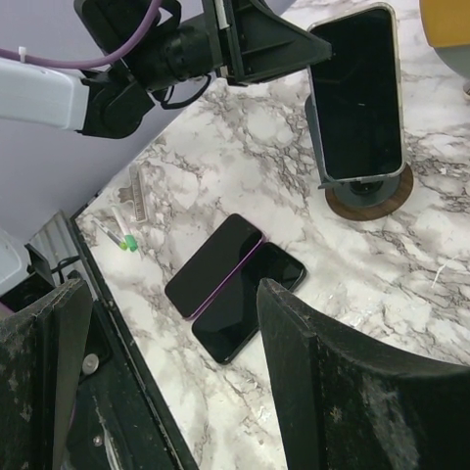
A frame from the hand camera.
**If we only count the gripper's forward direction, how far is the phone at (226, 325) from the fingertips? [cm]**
12.8

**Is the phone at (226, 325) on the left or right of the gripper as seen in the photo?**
right

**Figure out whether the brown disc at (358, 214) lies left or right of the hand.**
right

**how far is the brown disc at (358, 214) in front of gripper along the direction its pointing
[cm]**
21.3

